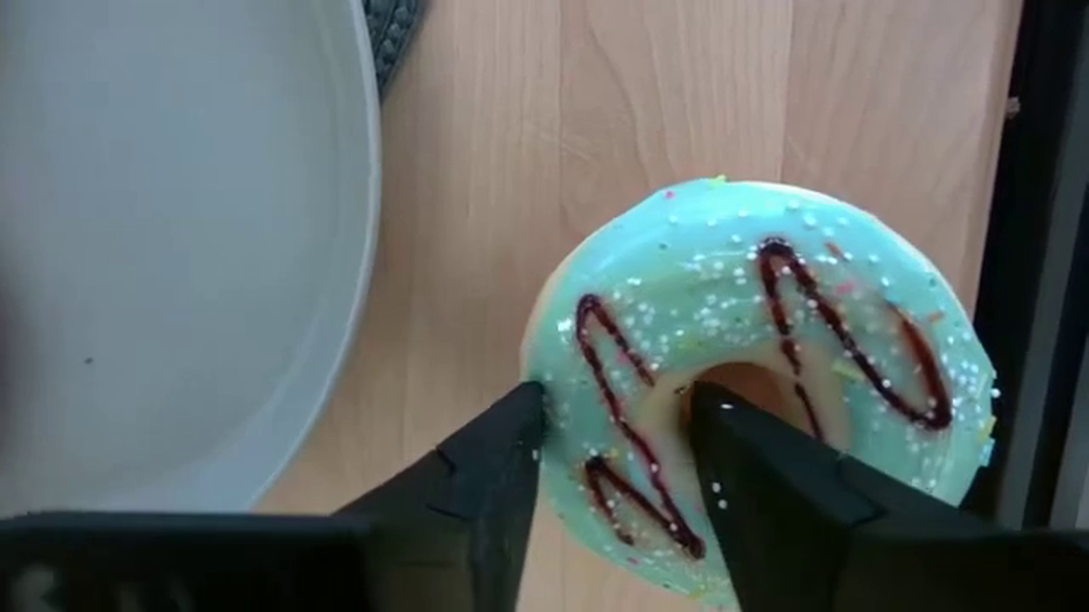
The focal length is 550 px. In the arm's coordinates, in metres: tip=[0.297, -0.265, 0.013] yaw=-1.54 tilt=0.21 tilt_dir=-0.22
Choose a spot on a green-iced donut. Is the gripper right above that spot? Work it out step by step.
Green-iced donut: at (759, 383)
Going straight down, the gripper lands at: (600, 407)
Gap right in the image ≈ 0.025 m
Gap up in the image ≈ 0.009 m
Image right, in the arm's axes = (cos(yaw), sin(yaw)) = (cos(-1.54), sin(-1.54)) = (0.031, -1.000)
Image up, in the arm's axes = (-sin(yaw), cos(yaw)) = (1.000, 0.031)
Move = gap right × image right + gap up × image up = 0.025 × (0.031, -1.000) + 0.009 × (1.000, 0.031) = (0.010, -0.025) m
Target = tip + move = (0.297, -0.265) + (0.010, -0.025) = (0.307, -0.290) m
Distance to move = √(0.010² + (-0.025)²) = 0.027 m
Lined up (within 0.02 m)? 0.027 ≥ 0.02, so no
